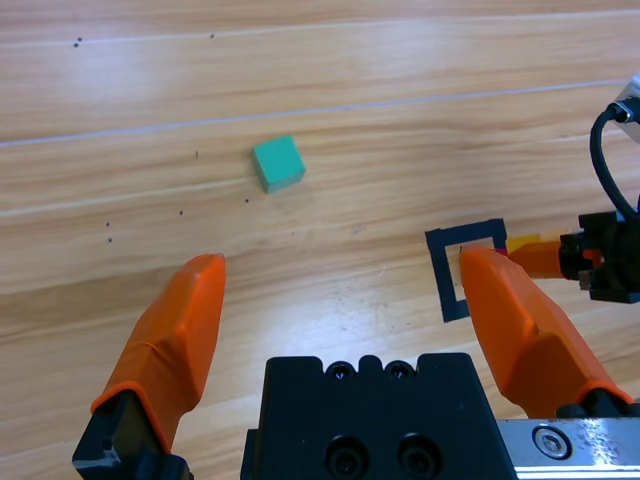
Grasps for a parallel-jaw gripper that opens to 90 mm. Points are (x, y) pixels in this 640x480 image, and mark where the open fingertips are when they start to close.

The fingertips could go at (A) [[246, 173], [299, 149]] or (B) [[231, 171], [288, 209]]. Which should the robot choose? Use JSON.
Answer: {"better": "A", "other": "slips"}

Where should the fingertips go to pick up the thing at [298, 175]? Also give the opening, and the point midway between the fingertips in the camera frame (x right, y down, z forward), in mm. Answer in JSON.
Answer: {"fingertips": [[242, 179], [309, 159]], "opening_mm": 73, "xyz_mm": [-44, -77, 409]}

